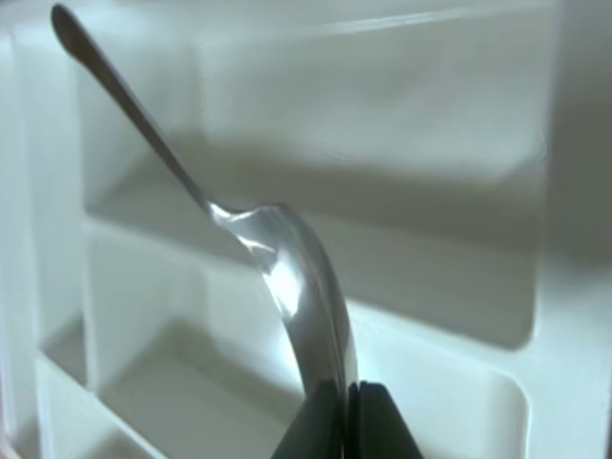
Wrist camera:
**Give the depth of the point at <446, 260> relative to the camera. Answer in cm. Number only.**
17.5

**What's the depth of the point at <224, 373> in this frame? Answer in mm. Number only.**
301

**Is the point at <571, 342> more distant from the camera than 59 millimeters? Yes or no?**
Yes

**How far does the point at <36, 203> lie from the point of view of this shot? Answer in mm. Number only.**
357

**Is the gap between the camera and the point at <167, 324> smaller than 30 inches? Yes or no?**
Yes

